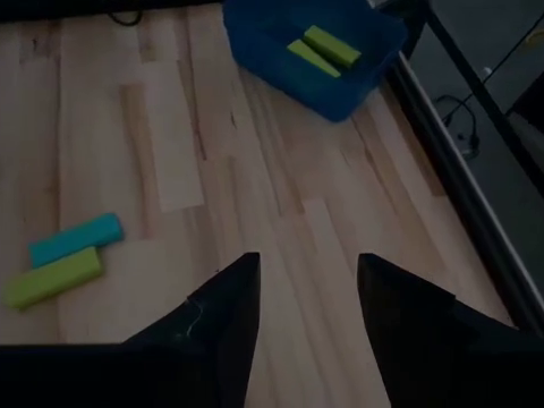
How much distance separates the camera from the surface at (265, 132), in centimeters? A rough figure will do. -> around 41 centimeters
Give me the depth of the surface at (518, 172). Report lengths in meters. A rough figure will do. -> around 1.49 meters
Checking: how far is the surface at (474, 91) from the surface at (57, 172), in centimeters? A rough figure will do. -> around 180 centimeters
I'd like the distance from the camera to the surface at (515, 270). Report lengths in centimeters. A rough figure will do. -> around 34 centimeters
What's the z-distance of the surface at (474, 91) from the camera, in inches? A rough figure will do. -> around 66 inches
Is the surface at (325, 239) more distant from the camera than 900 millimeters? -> no
